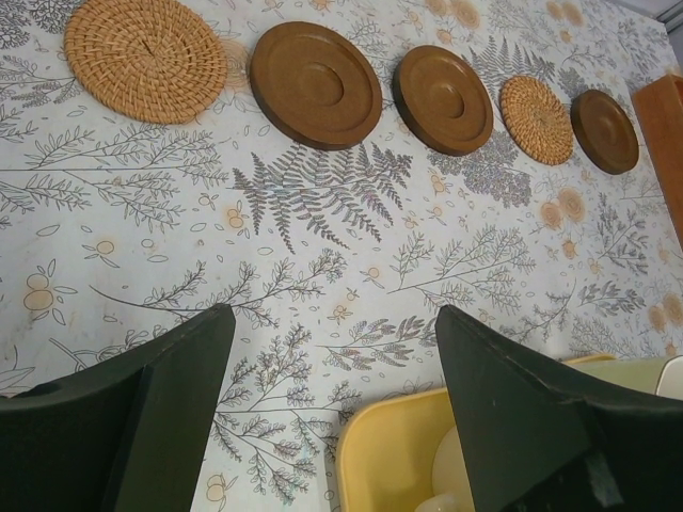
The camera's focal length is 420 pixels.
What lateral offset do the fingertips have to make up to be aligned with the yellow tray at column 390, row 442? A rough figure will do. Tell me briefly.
It's 34 millimeters right.

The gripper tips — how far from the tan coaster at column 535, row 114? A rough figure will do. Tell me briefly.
Close to 403 millimeters.

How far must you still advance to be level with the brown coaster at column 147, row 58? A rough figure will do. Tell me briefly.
Around 197 millimeters forward.

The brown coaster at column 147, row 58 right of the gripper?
no

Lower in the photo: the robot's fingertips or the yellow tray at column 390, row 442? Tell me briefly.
In the photo, the yellow tray at column 390, row 442 appears lower than the robot's fingertips.

